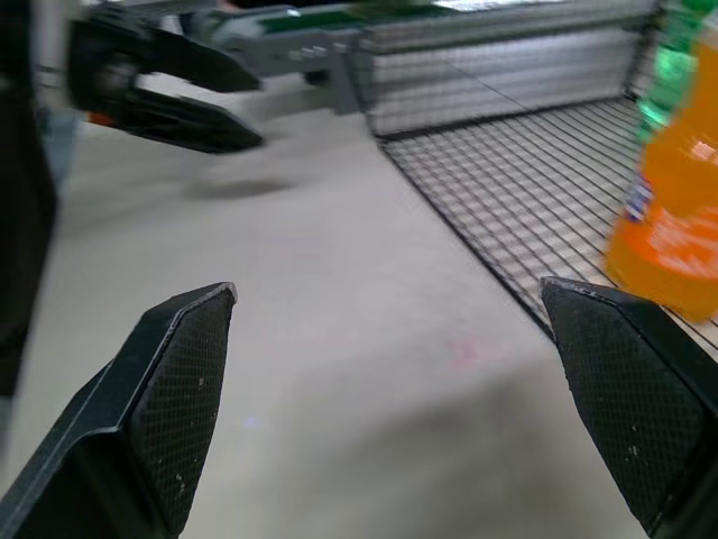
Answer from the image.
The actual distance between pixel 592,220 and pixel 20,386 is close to 31.4 centimetres.
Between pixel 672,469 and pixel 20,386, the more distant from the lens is pixel 20,386.
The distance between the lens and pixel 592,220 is 26.9 centimetres.
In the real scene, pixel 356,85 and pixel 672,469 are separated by 38.3 centimetres, point to point.
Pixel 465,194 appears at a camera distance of 29.4 centimetres.
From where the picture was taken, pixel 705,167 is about 18.1 centimetres away.
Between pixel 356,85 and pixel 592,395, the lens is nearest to pixel 592,395.
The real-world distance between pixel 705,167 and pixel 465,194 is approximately 13.4 centimetres.
